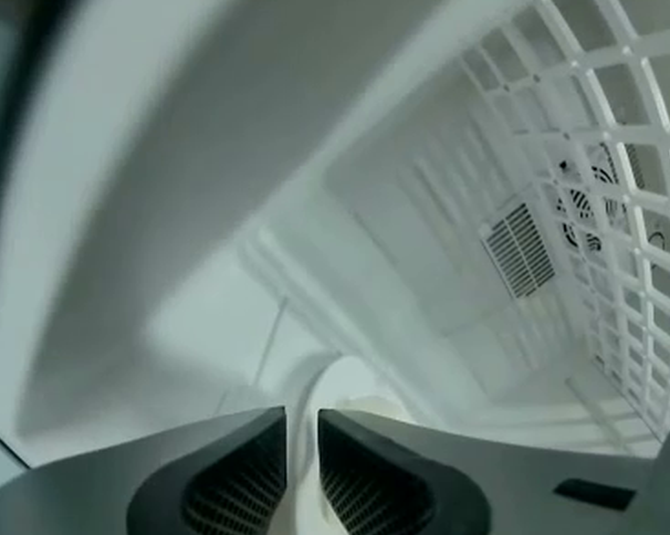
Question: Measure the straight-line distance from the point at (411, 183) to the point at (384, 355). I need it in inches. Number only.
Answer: 6.2

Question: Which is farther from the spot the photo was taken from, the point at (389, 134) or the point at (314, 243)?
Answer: point at (314, 243)

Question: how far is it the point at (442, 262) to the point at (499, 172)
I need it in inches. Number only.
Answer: 3.4

